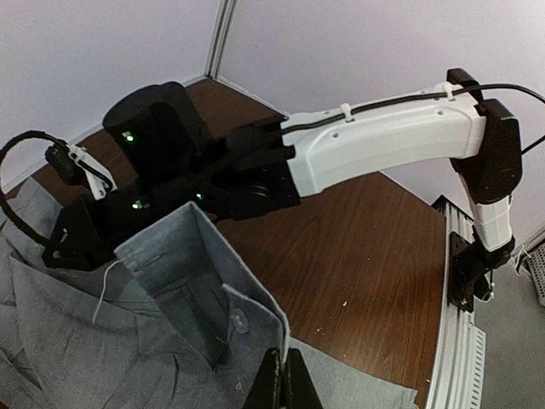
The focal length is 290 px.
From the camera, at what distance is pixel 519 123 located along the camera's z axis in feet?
1.487

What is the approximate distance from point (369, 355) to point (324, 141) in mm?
293

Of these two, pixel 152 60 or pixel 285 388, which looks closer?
pixel 285 388

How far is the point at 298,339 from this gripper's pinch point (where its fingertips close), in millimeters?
263

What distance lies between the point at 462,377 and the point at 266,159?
1.508ft

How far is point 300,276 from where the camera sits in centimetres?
39.6

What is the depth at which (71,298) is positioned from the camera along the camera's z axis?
0.868ft

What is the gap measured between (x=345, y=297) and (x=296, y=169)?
242mm

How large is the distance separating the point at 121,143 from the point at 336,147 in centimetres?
17.2

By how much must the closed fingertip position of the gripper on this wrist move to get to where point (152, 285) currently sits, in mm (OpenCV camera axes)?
(-78, -9, 66)

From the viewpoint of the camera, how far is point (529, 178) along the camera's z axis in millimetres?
513

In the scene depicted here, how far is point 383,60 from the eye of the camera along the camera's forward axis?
52.9cm

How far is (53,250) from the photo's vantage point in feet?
0.774

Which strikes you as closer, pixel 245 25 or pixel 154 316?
pixel 154 316

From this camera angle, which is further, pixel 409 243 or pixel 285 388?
pixel 409 243

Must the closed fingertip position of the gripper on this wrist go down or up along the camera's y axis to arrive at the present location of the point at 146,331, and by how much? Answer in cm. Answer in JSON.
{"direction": "down", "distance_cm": 7.6}

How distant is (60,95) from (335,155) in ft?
1.489

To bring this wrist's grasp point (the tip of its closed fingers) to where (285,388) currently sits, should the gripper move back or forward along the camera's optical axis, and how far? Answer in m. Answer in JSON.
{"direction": "back", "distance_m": 0.022}

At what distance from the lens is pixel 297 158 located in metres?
0.224

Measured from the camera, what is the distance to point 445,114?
0.205 meters

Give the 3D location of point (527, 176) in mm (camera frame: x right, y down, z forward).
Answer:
(607, -89, 516)

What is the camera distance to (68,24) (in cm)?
28.5

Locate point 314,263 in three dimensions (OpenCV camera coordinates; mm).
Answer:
(52, 75, 416)

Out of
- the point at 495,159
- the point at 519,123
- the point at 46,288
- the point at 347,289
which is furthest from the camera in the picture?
the point at 519,123

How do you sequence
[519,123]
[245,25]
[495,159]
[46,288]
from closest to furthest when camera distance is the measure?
[495,159], [46,288], [519,123], [245,25]

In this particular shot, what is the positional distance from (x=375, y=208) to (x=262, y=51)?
18.51 inches

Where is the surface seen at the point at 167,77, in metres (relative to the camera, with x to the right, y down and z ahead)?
(-0.264, -0.319, 0.586)
